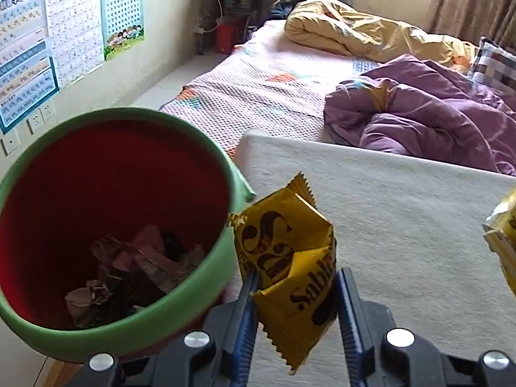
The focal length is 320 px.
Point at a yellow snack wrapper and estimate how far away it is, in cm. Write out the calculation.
Pixel: (283, 238)
Endpoints: (267, 196), (320, 336)
Size in pixels = sqrt((320 - 267)^2 + (336 - 196)^2) = 150 px
True size: about 5.4 cm
Distance from the camera = focal length * true size / size in pixels = 320 * 5.4 / 150 = 11.5 cm
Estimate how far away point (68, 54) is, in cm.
113.8
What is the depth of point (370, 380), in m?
0.065
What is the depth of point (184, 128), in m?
0.280
